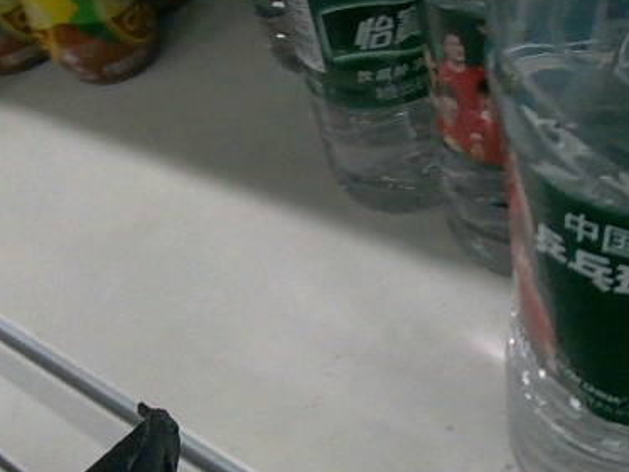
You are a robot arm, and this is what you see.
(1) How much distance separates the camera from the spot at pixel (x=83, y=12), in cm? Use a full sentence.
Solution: The distance between the lens and the spot at pixel (x=83, y=12) is 38.5 cm.
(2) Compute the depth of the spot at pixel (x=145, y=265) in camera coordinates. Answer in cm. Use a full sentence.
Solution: Along the camera's viewing axis, the spot at pixel (x=145, y=265) is 31.5 cm out.
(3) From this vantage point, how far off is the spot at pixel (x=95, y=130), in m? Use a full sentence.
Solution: The estimated depth of the spot at pixel (x=95, y=130) from the camera is 0.394 m.
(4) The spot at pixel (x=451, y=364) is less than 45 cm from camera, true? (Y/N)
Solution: Y
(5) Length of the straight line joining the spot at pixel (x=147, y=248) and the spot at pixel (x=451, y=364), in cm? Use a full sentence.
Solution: Measured in 3D, the distance from the spot at pixel (x=147, y=248) to the spot at pixel (x=451, y=364) is 15.6 cm.
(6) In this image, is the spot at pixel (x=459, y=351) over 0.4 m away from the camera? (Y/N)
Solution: N
